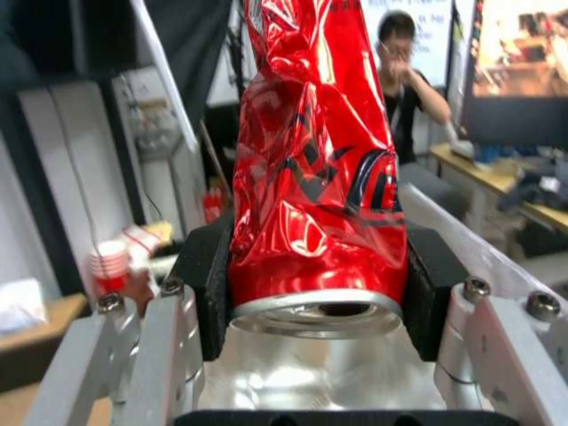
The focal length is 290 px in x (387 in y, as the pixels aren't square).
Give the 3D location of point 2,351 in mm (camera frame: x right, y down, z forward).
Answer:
(-525, 189, 527)

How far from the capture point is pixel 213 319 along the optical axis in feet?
0.304

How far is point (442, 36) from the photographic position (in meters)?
2.224

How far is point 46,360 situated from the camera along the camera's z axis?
55.4 cm

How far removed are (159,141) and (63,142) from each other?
2.562 feet

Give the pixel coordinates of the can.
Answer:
(317,177)

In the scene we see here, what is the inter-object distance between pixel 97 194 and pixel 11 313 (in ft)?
1.755

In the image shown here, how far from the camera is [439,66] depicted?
2.304m

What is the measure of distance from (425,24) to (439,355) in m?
2.574

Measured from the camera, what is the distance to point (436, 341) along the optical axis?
0.096 metres

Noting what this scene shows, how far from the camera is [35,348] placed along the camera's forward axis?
21.23 inches

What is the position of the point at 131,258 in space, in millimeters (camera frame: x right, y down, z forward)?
(-533, 115, 984)

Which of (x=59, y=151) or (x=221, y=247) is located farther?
(x=59, y=151)

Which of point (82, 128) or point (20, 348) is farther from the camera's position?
point (82, 128)

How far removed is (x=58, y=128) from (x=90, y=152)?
0.544ft

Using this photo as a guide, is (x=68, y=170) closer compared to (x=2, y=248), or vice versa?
(x=2, y=248)

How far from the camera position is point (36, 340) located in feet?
1.766

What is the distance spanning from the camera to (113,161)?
1.161m
